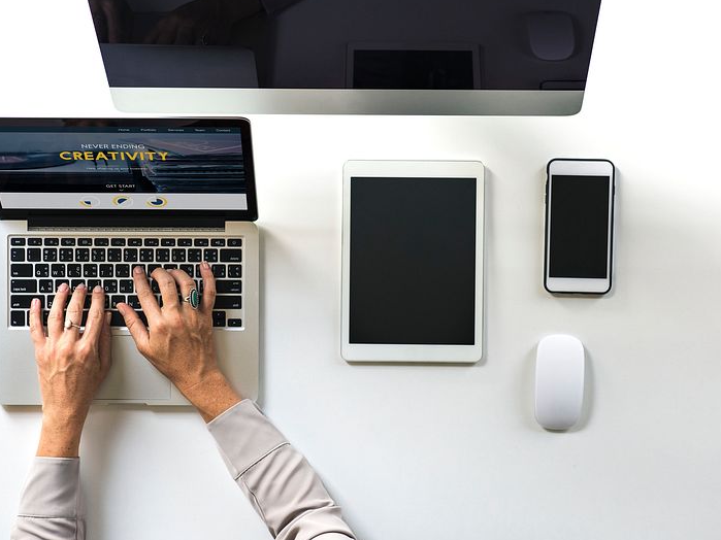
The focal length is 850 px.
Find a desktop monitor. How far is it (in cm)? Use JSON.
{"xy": [345, 18], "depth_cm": 84.8}
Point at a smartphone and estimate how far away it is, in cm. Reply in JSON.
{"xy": [579, 226], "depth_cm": 101.5}
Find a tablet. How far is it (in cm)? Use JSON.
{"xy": [413, 262], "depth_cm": 101.6}
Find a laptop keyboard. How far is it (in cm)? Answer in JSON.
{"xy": [117, 271], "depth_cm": 102.1}
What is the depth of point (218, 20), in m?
0.846
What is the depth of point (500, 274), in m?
1.030
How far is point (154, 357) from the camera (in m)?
0.998
